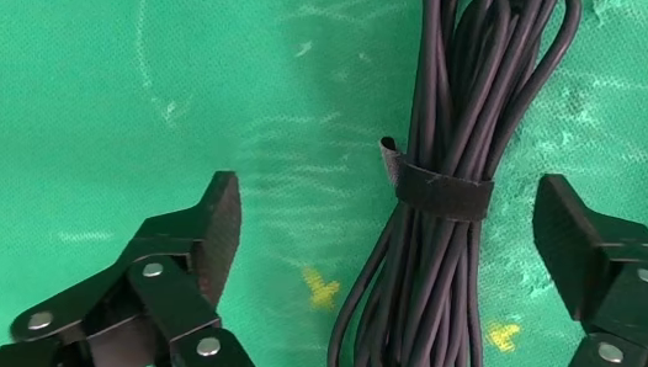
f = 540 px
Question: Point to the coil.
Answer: <476, 108>

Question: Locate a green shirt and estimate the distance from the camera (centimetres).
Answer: No green shirt in view, so I can't say.

